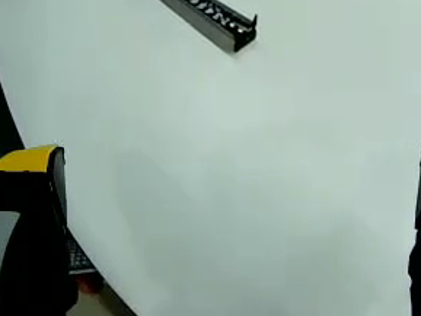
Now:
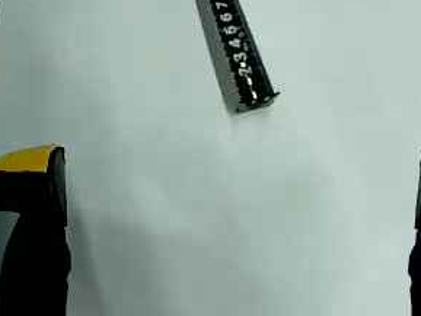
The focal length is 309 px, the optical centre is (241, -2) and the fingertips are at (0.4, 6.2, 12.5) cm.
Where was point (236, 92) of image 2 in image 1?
[228, 36]
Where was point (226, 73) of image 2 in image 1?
[212, 30]
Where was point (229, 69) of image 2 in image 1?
[214, 26]
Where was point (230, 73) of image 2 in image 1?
[216, 28]
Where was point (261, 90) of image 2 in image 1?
[243, 25]
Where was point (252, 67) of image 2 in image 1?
[229, 17]
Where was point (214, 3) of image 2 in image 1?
out of view
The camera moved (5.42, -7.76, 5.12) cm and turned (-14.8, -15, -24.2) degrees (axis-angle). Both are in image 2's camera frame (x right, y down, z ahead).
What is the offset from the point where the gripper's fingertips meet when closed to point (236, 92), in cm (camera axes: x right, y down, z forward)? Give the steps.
In image 1: (228, 36)
Lens distortion: small
Corrected for the turn = (228, 36) rotated by (14.8, 15, 24.2) degrees = (310, -34)
Parallax in y = -34 − 92 = -126 px
Pixels from centre = -34 − (-2) = -32 px
Depth = (focal length × move down − pixels from centre × move ahead) ÷ parallax = (309 × (-7.76) − (-32) × 5.12) ÷ (-126) = (-2397.84 − (-163.84)) ÷ (-126) = -2234 ÷ (-126) = 17.7 cm
Right of the camera ≈ -0.3 cm
Down from the camera ≈ 5.6 cm
Offset = (right, down, depth) − fingertips = (-0.3, 5.6, 17.7) − (0.4, 6.2, 12.5) = (-0.7, -0.6, 5.2) cm
Between the fingers? no
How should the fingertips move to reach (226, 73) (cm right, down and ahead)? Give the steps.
In image 1: (212, 30)
Lens distortion: small
Corrected for the turn = (212, 30) rotated by (14.8, 15, 24.2) degrees = (298, -46)
Parallax in y = -46 − 73 = -119 px
Pixels from centre = -46 − (-2) = -44 px
Depth = (focal length × move down − pixels from centre × move ahead) ÷ parallax = (309 × (-7.76) − (-44) × 5.12) ÷ (-119) = (-2397.84 − (-225.28)) ÷ (-119) = -2172.56 ÷ (-119) = 18.3 cm
Right of the camera = (x − centre x) × depth ÷ focal length = (226 − 241) × 18.3 ÷ 309 = -0.9 cm
Down from the camera = (y − centre y) × depth ÷ focal length = (73 − (-2)) × 18.3 ÷ 309 = 4.4 cm
Offset = (right, down, depth) − fingertips = (-0.9, 4.4, 18.3) − (0.4, 6.2, 12.5) = (-1.3, -1.8, 5.8) cm
Between the fingers? no
